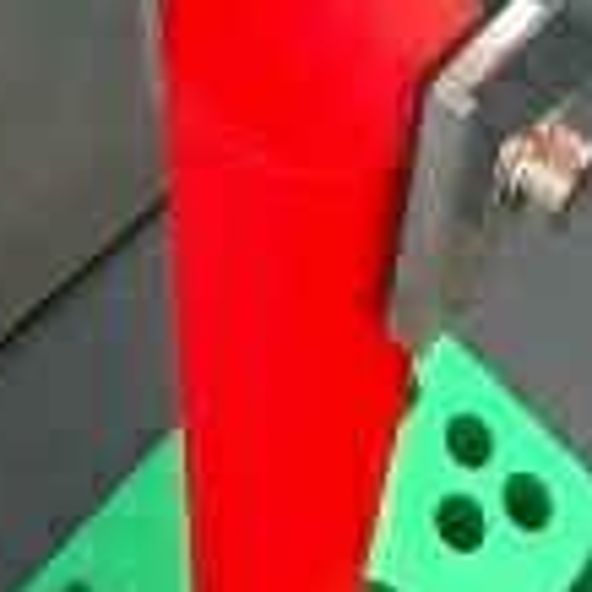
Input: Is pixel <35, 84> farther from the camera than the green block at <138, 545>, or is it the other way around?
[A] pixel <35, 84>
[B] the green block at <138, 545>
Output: A
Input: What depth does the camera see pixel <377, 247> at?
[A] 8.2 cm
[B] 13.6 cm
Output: B
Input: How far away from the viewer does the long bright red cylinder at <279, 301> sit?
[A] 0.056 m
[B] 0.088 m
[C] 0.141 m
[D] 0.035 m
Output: C
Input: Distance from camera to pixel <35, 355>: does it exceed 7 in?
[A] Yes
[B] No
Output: A
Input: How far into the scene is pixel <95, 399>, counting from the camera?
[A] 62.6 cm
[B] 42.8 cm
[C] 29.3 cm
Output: B
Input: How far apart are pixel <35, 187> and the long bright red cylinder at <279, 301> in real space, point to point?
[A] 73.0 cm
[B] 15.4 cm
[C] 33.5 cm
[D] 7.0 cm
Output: C
